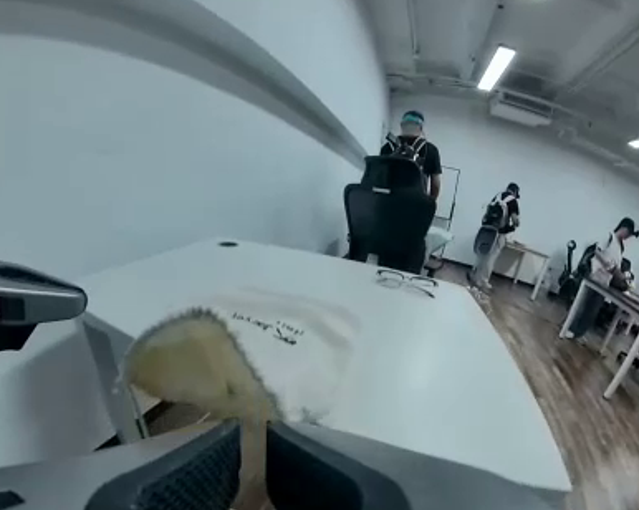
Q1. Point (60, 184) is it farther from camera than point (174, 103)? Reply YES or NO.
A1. NO

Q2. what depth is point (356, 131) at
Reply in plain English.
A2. I'd estimate 2.30 m.

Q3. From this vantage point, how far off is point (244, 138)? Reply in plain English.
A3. Roughly 1.07 m from the viewpoint.

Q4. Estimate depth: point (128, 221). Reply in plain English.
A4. 0.60 m.

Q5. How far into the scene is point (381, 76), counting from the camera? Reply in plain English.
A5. Approximately 3.15 m.

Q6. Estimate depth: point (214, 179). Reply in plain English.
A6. That's 0.94 m.

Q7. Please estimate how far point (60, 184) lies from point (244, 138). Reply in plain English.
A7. Close to 0.81 m.

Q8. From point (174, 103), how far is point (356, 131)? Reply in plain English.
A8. My estimate is 1.92 m.

